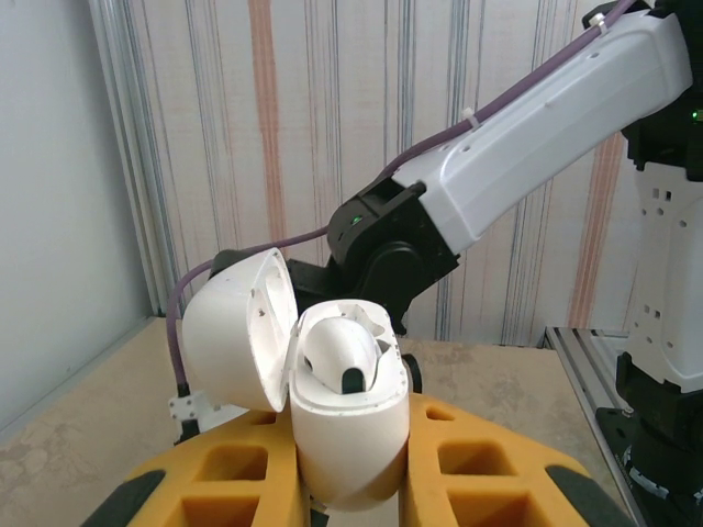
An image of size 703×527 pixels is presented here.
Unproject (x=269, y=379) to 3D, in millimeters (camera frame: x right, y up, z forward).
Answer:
(-15, -22, 83)

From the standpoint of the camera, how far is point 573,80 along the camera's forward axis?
0.258 meters

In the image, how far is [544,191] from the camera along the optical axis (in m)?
0.669

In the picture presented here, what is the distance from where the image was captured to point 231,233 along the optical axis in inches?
31.56

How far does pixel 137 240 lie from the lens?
821mm

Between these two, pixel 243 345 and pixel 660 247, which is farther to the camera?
pixel 660 247

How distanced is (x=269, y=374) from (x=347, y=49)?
2.197 ft

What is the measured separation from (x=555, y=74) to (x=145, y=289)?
881mm

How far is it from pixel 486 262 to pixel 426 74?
1.043ft

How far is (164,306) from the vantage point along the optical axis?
0.873 m

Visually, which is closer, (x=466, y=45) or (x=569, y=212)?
(x=466, y=45)

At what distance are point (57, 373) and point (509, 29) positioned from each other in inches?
35.04

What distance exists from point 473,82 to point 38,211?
27.27 inches

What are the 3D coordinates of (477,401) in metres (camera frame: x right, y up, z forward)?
(0.173, -0.185, 0.574)

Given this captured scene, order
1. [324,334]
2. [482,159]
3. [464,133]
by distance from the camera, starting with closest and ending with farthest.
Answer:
[324,334]
[482,159]
[464,133]

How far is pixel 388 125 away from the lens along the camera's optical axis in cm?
68.3

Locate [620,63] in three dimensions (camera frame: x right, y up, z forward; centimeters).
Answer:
(16.4, 12.1, 25.7)

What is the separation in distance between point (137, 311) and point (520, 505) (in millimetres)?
966

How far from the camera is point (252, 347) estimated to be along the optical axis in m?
0.079

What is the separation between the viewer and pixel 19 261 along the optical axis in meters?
0.634

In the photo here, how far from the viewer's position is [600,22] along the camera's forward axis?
0.927 ft

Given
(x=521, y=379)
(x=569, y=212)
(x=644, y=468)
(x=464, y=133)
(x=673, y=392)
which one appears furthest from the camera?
(x=569, y=212)

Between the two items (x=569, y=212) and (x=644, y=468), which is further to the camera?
(x=569, y=212)
